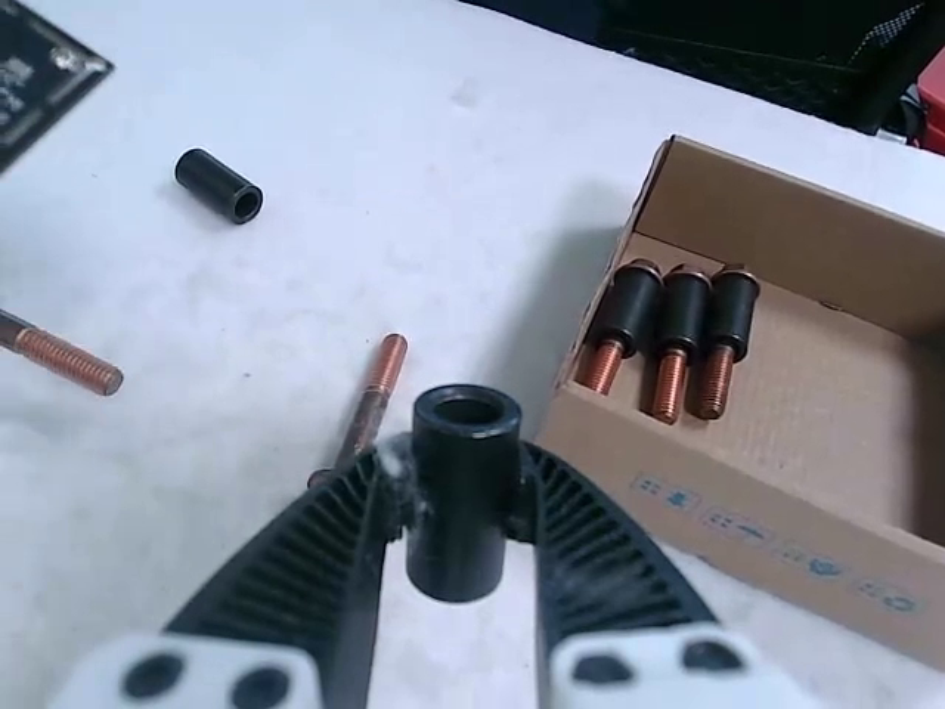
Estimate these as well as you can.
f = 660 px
A grasp on the black sleeve at 465,510 requires a jaw opening of about 1.9 cm.
Looking through the camera, the black sleeve at 465,510 is about 12.1 cm away.
